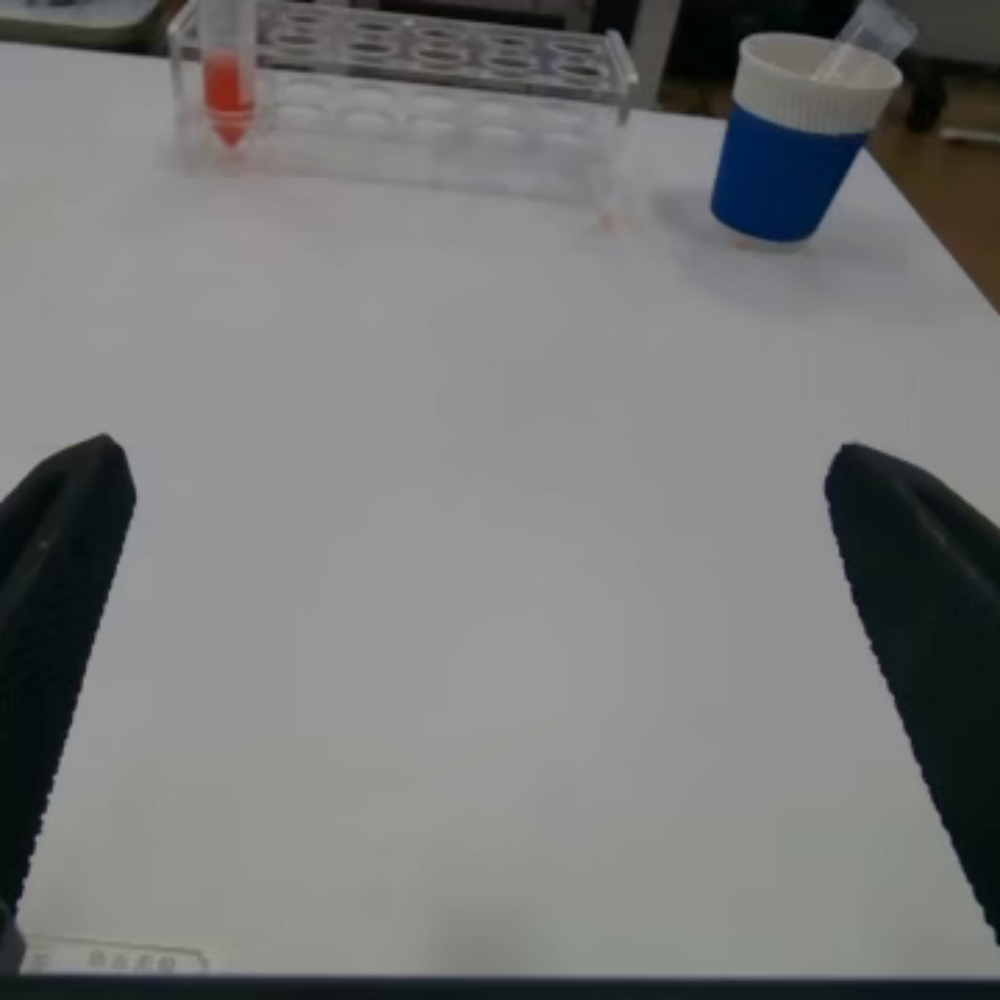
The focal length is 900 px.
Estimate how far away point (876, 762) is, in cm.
26.5
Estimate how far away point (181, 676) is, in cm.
26.4
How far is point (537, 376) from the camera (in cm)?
38.9
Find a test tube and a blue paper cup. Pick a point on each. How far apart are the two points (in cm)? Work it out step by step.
Test tube: pixel (237, 73), depth ≈ 46.5 cm
Blue paper cup: pixel (804, 120), depth ≈ 43.4 cm
Offset across the image ≈ 28.3 cm
Depth offset = 46.5 - 43.4 = 3.1 cm
Distance = sqrt(offset across the image^2 + depth offset^2) = sqrt(28.3^2 + 3.1^2) = 28.5 cm
